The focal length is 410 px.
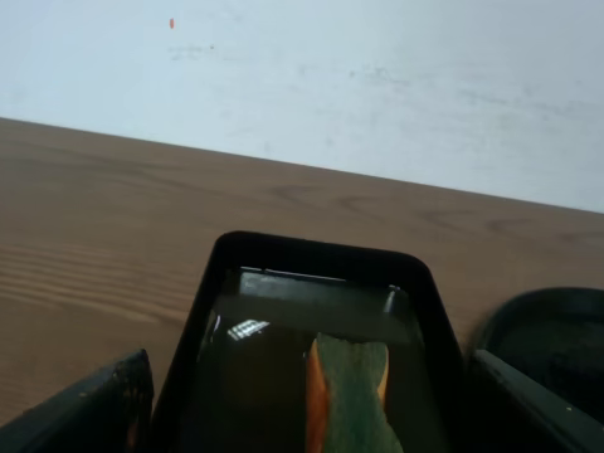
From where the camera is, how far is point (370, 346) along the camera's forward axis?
27.7 centimetres

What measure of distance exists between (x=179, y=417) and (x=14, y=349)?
12.7cm

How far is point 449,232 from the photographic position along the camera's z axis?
49.9 centimetres

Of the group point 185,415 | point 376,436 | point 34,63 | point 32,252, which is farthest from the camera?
point 34,63

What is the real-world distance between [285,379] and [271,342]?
33mm

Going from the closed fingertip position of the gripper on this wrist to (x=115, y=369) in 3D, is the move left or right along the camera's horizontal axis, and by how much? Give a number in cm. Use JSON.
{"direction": "left", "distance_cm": 3.7}

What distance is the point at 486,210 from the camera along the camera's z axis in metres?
0.57

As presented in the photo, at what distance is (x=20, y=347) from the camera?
0.907 ft

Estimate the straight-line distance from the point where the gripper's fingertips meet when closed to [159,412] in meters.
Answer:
0.16

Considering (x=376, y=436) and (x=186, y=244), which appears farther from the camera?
(x=186, y=244)

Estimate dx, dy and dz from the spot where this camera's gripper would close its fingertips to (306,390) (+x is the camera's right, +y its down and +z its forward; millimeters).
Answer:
(3, 78, 182)

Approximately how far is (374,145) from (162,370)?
0.42 m

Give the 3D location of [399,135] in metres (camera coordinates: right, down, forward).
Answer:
(0.137, -0.127, 0.570)

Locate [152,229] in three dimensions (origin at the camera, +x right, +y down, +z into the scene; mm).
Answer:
(-150, 3, 414)

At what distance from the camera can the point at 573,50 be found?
1.664ft

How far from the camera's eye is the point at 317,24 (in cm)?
49.9

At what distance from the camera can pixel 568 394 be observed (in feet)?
1.00

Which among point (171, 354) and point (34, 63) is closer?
point (171, 354)

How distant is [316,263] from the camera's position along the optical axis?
1.186 ft

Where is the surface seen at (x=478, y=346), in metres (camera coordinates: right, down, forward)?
(0.138, 0.094, 0.315)

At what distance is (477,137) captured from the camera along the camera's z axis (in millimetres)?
568

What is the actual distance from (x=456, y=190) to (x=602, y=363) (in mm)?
318

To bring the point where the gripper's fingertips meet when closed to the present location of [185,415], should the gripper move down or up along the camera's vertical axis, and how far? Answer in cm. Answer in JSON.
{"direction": "down", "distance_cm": 8.2}

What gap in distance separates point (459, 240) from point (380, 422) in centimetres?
30.7

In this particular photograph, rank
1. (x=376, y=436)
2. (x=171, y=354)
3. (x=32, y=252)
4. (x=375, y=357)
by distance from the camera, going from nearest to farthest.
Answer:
(x=376, y=436) < (x=375, y=357) < (x=171, y=354) < (x=32, y=252)

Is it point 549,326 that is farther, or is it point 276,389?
point 549,326

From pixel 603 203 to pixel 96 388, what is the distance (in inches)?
29.24
